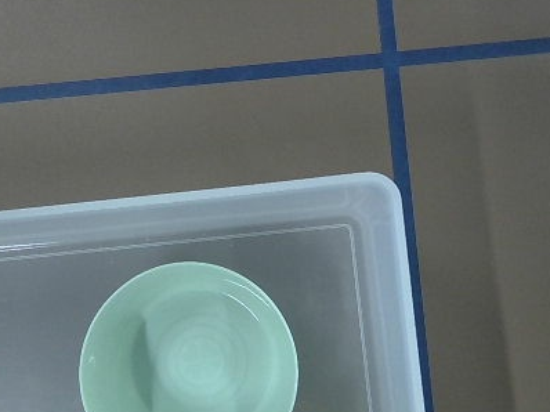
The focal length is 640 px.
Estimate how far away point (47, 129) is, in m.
0.408
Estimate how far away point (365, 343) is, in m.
0.388
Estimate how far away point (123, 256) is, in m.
0.397
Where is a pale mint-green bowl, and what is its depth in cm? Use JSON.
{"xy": [187, 372], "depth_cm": 38.6}
